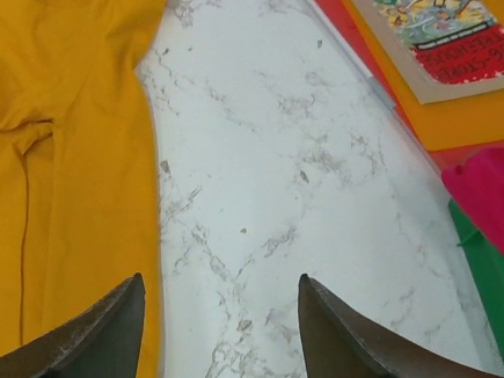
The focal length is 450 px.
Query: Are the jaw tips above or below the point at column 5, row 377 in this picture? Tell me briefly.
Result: The jaw tips appear above the point at column 5, row 377 in the picture.
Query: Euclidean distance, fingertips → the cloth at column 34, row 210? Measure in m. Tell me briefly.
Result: About 0.289 meters.
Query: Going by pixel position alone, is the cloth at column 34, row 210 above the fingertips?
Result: Yes.
